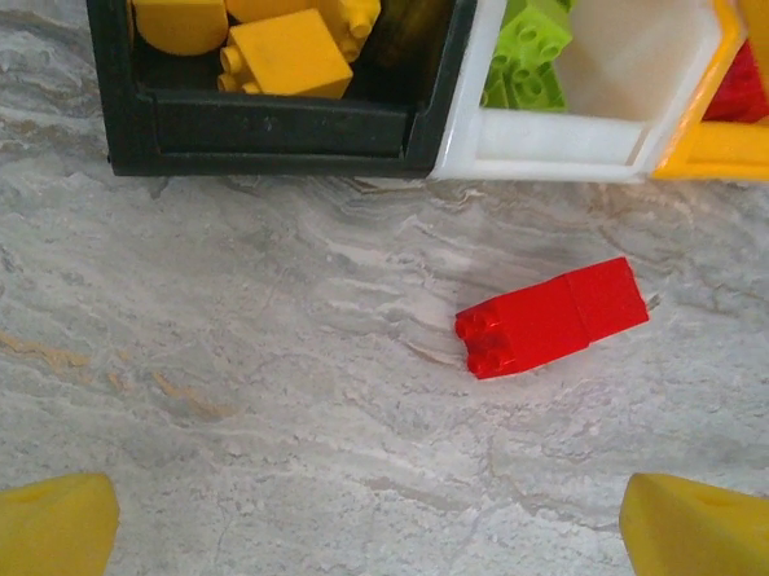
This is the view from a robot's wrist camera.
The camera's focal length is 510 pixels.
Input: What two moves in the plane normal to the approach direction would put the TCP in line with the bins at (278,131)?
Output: Left 1.3 inches, up 2.0 inches
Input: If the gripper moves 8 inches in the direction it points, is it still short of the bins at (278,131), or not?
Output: Nope
